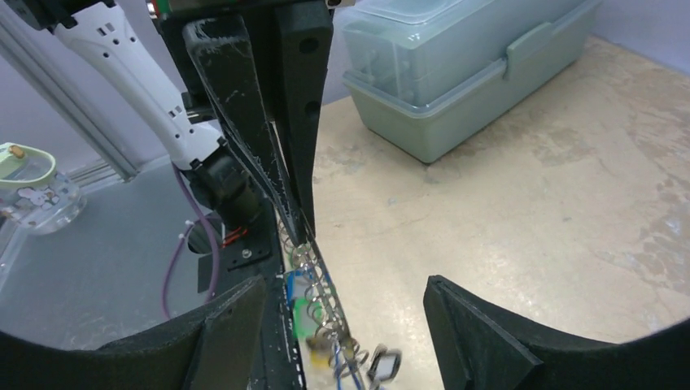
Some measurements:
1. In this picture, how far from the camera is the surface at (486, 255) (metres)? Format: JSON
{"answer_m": 0.44}
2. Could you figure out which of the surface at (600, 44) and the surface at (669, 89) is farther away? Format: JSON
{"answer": "surface at (600, 44)"}
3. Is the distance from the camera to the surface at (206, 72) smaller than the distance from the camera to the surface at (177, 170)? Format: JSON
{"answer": true}
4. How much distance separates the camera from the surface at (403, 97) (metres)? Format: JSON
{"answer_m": 0.50}
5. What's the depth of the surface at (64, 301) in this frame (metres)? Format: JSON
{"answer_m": 0.56}
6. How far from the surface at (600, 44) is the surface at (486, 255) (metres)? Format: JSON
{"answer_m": 0.55}
